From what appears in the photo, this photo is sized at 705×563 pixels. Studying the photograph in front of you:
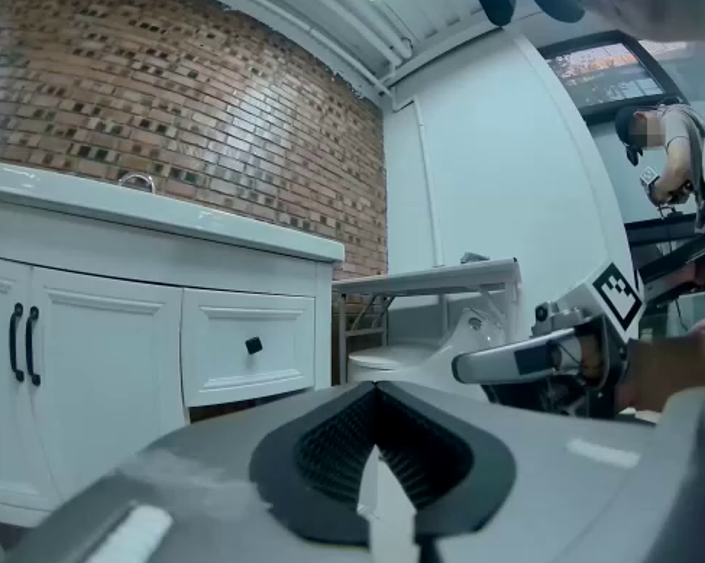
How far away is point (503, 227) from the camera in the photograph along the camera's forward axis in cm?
101.9

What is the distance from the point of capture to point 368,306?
106.6 centimetres

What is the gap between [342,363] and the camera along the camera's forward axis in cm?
99.1

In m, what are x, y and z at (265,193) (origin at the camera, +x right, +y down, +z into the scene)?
(-0.405, -0.404, 0.931)

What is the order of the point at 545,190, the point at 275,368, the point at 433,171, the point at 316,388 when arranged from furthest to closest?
the point at 433,171 → the point at 545,190 → the point at 316,388 → the point at 275,368

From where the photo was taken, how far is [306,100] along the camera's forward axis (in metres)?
1.099

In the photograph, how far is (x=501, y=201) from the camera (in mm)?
1023

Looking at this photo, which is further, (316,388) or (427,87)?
(427,87)

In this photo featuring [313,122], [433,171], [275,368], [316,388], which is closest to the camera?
[275,368]

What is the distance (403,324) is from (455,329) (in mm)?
668

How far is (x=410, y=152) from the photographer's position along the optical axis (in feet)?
4.746

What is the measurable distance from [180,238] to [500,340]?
0.903m

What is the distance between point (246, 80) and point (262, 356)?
4.417ft

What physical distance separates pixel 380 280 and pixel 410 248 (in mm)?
734

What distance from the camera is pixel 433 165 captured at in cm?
131.7

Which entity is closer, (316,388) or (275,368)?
(275,368)

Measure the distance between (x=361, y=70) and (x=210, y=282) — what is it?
1.956m

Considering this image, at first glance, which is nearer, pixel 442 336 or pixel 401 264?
pixel 442 336

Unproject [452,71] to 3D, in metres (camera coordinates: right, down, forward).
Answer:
(0.787, -1.684, 1.213)

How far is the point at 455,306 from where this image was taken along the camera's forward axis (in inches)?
45.26

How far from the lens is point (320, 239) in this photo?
20.82 inches

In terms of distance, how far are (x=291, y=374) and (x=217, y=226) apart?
1.153 feet

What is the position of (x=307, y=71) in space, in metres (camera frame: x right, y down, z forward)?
(-0.327, -1.423, 1.112)
